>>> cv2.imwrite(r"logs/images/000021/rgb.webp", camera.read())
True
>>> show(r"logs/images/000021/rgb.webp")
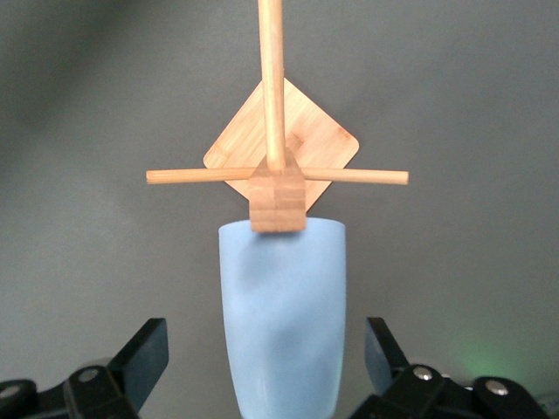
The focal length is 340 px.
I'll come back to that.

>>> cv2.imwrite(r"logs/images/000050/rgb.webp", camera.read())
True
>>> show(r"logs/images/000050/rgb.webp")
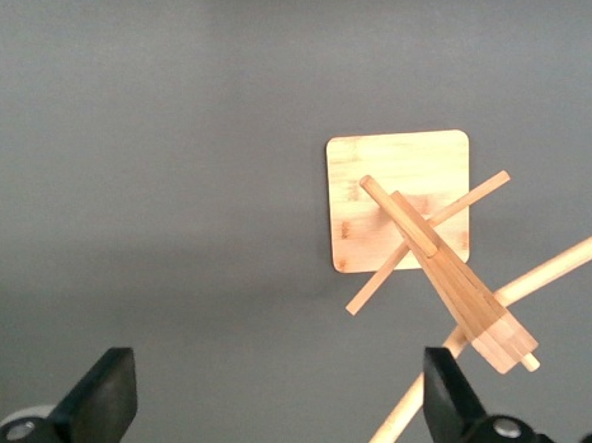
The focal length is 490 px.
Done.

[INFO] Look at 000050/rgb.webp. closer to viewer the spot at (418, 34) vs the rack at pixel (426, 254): rack at pixel (426, 254)
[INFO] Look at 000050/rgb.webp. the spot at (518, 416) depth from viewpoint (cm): 63.8
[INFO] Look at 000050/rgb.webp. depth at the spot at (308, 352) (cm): 62.4
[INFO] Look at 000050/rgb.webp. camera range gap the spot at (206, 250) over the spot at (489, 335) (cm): 35.0
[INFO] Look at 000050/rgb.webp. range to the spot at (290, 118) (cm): 55.7
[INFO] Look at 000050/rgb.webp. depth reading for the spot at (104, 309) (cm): 61.8
